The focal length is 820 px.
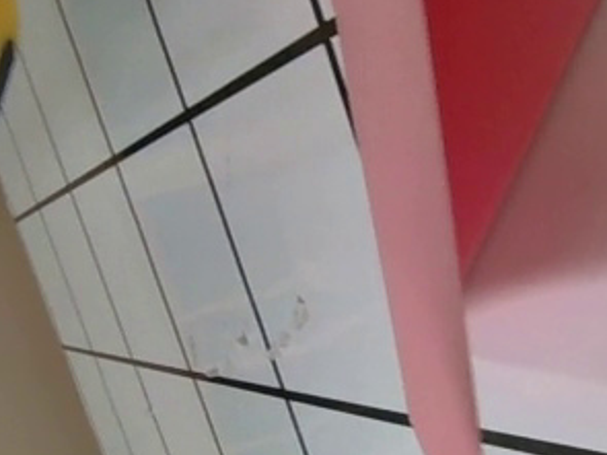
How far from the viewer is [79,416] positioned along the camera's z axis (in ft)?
2.231

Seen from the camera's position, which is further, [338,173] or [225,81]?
[225,81]

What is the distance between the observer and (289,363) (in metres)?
0.276

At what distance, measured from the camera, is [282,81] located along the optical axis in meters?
0.215

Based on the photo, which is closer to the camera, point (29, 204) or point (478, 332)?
point (478, 332)

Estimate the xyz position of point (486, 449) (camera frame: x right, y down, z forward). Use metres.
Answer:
(0.043, 0.052, 0.187)

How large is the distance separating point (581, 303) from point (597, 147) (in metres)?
0.031

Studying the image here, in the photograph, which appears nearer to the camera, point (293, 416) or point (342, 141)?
point (342, 141)

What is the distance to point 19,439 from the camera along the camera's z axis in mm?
668

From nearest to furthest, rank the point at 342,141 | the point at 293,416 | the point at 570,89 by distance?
1. the point at 570,89
2. the point at 342,141
3. the point at 293,416

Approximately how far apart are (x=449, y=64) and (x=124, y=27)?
0.612 feet

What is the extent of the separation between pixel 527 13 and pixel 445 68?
0.079 ft

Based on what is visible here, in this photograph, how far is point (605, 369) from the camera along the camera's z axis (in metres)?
0.143

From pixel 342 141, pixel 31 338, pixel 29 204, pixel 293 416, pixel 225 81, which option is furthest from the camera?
pixel 31 338

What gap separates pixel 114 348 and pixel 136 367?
4.1cm

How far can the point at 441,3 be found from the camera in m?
0.145

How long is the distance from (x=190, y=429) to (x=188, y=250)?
0.125 meters

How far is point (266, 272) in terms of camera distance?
0.875 feet

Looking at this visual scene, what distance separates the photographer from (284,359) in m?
0.276

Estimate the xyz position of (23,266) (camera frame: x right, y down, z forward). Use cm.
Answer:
(-21.1, 3.0, 67.0)

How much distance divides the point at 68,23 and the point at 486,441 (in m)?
0.262

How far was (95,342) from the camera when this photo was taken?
1.777 ft

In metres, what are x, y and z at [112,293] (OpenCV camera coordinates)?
(-0.100, 0.035, 0.459)
